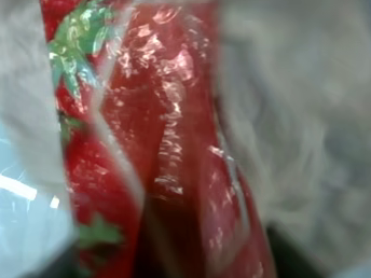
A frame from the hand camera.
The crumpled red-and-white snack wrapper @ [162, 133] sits 3.9 cm from the gripper's fingertips.
